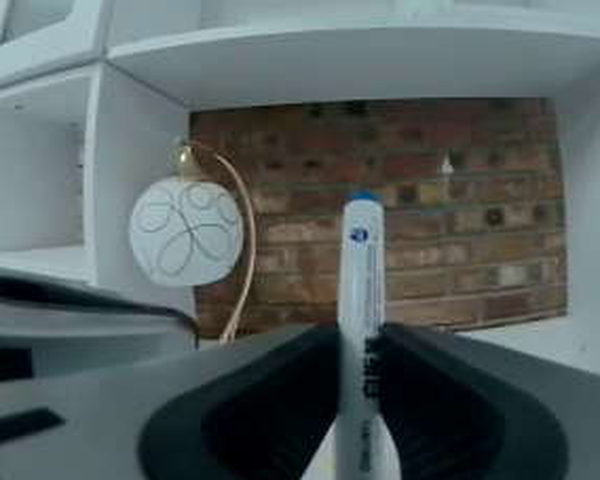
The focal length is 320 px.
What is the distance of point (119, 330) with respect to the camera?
10.5cm

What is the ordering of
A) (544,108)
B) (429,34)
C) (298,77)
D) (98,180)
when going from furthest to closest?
(544,108) > (298,77) > (98,180) > (429,34)

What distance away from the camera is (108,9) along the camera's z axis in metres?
0.313

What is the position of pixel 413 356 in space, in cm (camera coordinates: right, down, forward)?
(3.3, 3.7, 9.4)

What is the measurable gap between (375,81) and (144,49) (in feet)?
1.015

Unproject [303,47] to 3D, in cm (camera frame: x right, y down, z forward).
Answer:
(-0.3, -21.3, 31.7)

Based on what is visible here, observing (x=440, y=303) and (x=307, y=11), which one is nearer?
(x=307, y=11)

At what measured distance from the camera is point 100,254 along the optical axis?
36.4 centimetres

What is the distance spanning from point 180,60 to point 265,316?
48.0 cm

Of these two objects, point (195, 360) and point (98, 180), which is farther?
point (98, 180)

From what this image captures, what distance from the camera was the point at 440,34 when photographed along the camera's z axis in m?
0.268

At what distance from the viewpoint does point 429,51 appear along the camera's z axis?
1.019 feet

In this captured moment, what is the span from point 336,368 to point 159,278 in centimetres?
28.4

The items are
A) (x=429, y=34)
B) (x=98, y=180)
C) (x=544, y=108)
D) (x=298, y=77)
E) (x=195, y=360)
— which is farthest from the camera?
(x=544, y=108)

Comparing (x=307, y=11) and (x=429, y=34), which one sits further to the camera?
(x=307, y=11)

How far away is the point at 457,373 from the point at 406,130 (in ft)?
1.838

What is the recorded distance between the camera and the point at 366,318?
0.120 meters

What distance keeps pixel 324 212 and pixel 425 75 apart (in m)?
0.313

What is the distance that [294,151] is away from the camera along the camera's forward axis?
600mm

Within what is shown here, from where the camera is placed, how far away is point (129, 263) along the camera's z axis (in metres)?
0.414

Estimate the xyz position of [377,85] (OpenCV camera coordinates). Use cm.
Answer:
(11.2, -23.1, 43.1)

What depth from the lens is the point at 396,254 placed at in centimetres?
58.8

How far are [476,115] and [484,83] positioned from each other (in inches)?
5.51
